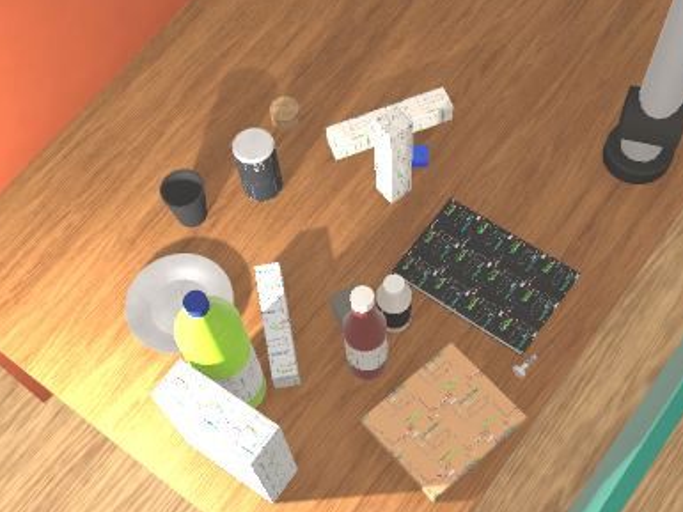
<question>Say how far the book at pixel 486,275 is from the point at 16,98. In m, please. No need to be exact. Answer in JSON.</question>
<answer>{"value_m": 0.8}</answer>
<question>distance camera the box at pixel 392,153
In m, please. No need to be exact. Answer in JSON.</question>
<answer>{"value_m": 1.3}</answer>
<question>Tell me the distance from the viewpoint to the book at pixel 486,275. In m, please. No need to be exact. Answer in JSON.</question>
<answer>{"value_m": 1.4}</answer>
